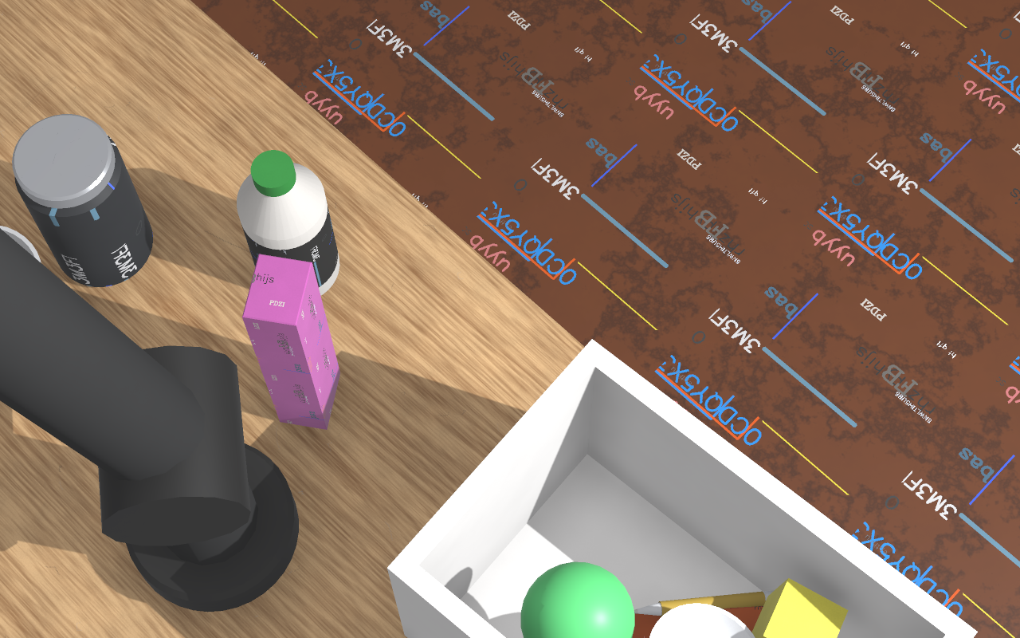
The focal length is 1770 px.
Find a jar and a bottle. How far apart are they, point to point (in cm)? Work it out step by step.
Jar: at (82, 199), depth ~ 123.2 cm
Bottle: at (288, 215), depth ~ 124.0 cm
Gap in the image plane ~ 14.3 cm
Depth gap = 124.0 - 123.2 = 0.8 cm
Distance = sqrt(gap in the image plane**2 + depth gap**2) = sqrt(14.3**2 + 0.8**2) = 14.3 cm
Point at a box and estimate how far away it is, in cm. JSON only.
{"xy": [292, 340], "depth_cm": 115.5}
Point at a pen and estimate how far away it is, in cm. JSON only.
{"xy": [713, 601], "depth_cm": 116.6}
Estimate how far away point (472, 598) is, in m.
1.249
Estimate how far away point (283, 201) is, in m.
1.233
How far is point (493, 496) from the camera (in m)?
1.135
